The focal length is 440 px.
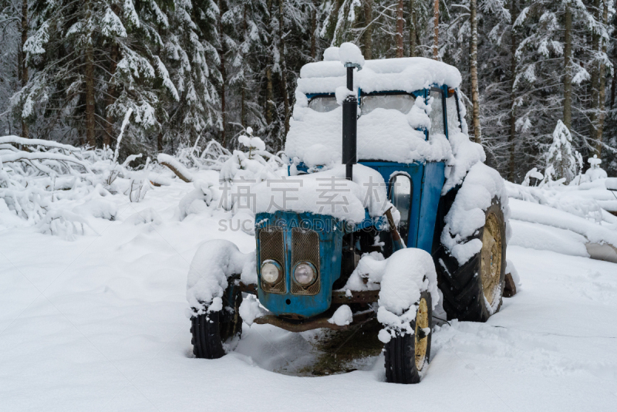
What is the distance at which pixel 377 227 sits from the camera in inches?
133

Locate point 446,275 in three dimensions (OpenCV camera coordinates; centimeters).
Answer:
(120, 61, 380)

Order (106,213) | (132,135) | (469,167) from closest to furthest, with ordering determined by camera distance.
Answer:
(469,167) < (106,213) < (132,135)

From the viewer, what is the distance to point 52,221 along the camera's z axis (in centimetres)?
559

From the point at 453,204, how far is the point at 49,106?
39.9 ft

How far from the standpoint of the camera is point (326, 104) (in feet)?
13.1

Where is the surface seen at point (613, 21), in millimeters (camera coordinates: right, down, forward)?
(13143, -7926, 18812)

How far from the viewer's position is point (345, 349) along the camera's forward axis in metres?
3.57

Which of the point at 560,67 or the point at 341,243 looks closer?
the point at 341,243

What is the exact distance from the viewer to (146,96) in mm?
12273

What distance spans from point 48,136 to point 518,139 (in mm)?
18382

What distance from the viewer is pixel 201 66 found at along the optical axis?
57.1ft

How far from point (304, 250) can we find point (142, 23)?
11.4 m

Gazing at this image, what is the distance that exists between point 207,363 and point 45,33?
11.1 m

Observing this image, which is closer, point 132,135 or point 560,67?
point 132,135

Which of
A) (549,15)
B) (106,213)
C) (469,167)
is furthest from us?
(549,15)

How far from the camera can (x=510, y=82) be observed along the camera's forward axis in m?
20.0

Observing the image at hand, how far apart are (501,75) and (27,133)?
20.1 meters

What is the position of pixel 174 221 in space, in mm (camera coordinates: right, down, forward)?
(-1992, 235, 6500)

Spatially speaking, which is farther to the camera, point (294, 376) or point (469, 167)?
point (469, 167)

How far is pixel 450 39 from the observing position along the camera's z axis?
19.0m

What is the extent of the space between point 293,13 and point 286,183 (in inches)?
732

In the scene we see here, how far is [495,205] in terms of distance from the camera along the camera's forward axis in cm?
426
